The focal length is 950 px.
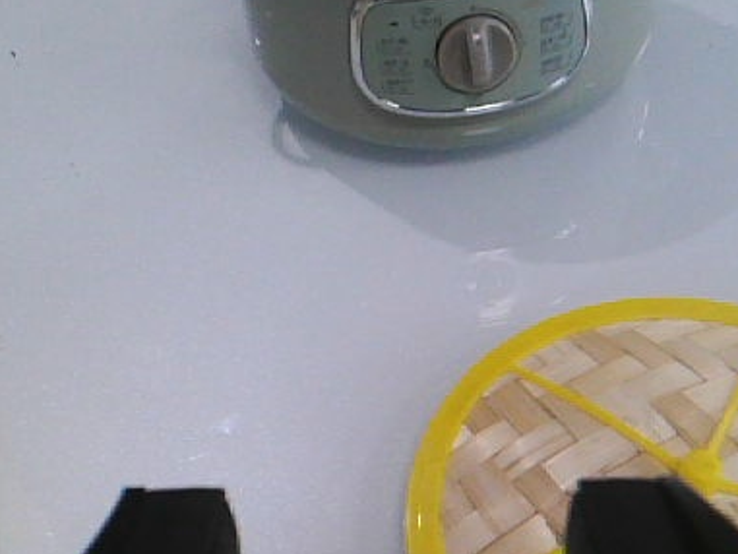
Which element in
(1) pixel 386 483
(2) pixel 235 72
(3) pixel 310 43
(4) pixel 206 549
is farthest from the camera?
(2) pixel 235 72

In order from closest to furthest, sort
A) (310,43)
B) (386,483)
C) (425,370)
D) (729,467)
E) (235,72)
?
(729,467), (386,483), (425,370), (310,43), (235,72)

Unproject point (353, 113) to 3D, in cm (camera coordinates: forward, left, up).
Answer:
(52.3, 0.8, 8.9)

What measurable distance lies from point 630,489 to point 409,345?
366 millimetres

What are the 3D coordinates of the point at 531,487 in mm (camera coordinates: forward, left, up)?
(372, -64, -82)

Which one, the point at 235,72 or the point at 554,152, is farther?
the point at 235,72

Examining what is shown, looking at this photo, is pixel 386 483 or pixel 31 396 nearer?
pixel 386 483

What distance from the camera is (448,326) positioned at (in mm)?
472

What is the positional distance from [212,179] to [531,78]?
0.648 feet

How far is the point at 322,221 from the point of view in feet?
1.750

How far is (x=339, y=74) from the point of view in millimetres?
507

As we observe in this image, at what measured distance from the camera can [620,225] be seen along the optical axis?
19.90 inches

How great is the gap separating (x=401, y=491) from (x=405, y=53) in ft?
0.702

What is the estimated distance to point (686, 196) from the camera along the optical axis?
514mm

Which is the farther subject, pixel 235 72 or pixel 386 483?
pixel 235 72

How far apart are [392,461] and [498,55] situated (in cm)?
20.6

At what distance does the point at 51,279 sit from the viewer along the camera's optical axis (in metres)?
0.526

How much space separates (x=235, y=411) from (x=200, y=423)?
1.7 cm

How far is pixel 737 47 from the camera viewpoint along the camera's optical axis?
1.956 feet

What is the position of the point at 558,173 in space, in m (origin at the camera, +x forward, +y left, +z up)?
(0.538, -0.107, 0.058)

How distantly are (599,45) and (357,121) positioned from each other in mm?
135

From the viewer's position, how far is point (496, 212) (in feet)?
1.714

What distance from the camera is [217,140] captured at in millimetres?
593
